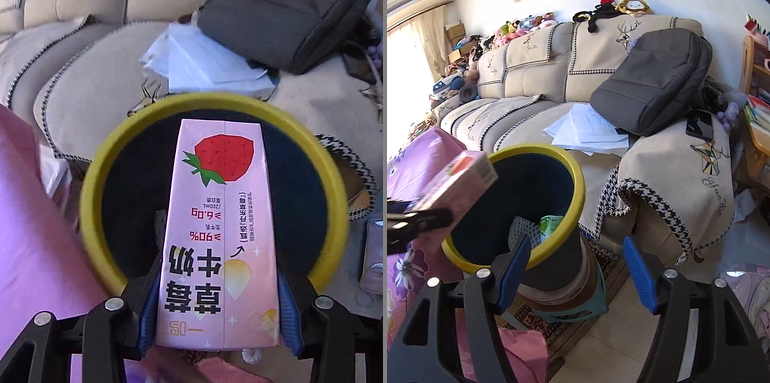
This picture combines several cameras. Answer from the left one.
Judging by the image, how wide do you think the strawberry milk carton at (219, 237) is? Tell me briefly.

4.7 cm, roughly.

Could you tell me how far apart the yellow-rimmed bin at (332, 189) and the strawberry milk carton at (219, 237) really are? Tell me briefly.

Straight line: 15.5 cm.

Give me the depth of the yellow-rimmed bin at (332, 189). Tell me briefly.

Close to 21.3 cm.

